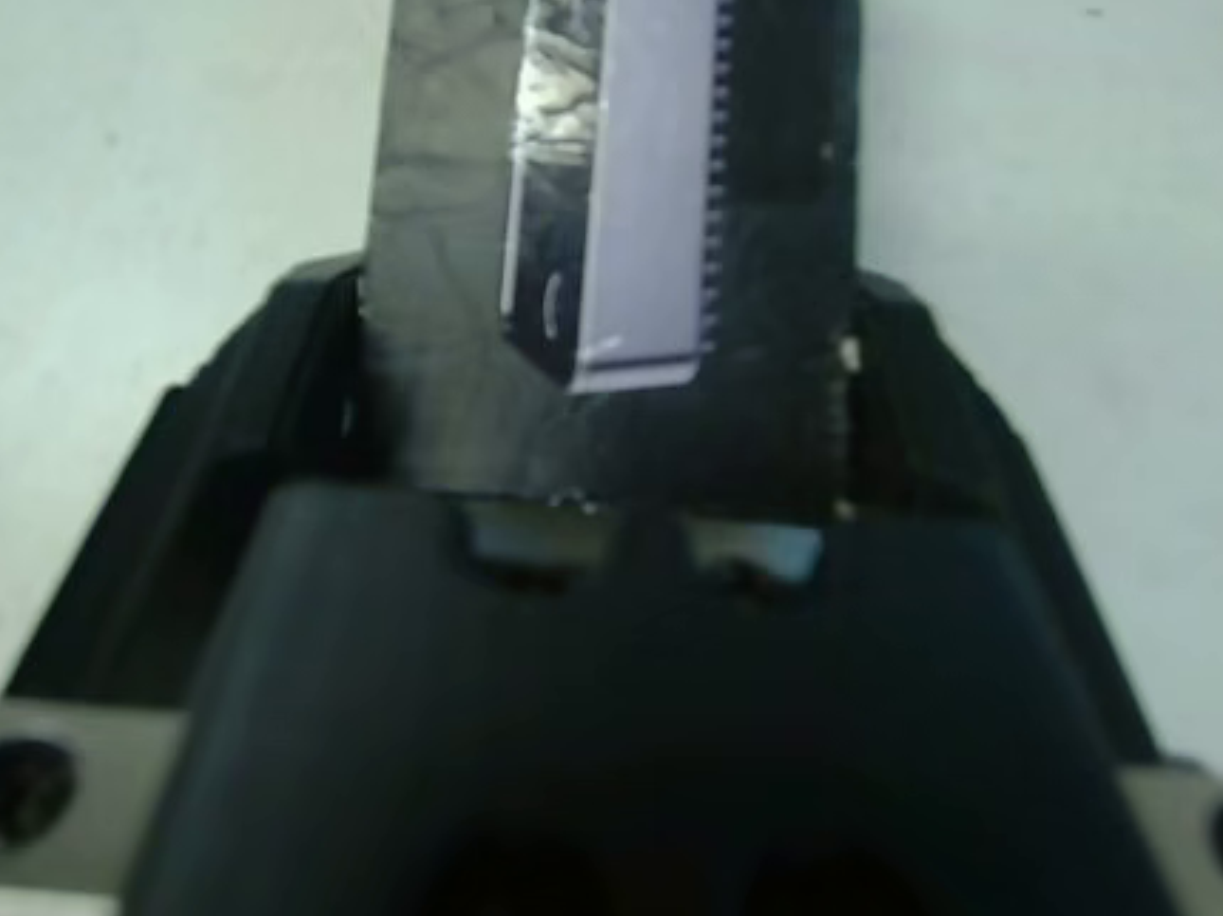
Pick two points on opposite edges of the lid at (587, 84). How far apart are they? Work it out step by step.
Actual size ≈ 5.8 cm
Endpoints: (386, 77), (858, 95)
Apparent size = √((858 - 386)² + (95 - 77)²) = 472 px
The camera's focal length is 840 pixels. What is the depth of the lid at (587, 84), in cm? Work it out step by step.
Distance = focal length · actual size / apparent size = 840 · 5.8 / 472 = 10.3 cm
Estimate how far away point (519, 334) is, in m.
0.095
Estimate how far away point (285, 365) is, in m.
0.087
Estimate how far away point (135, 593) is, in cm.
6.7
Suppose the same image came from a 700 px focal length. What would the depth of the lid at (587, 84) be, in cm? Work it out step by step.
Distance = focal length · actual size / apparent size = 700 · 5.8 / 472 = 8.6 cm
